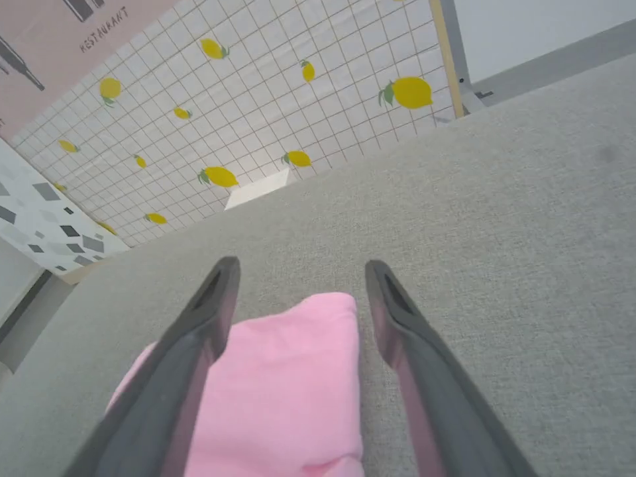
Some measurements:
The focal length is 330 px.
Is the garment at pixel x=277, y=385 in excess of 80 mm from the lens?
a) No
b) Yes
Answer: b) Yes
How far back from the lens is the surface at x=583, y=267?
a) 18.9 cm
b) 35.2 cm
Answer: a) 18.9 cm
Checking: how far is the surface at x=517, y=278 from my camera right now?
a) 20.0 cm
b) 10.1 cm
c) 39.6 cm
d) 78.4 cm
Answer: a) 20.0 cm
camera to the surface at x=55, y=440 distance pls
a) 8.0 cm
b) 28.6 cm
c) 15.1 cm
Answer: b) 28.6 cm
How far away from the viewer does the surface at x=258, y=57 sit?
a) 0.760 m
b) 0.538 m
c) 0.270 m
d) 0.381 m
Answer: a) 0.760 m
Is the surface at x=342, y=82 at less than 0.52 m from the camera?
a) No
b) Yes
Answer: a) No
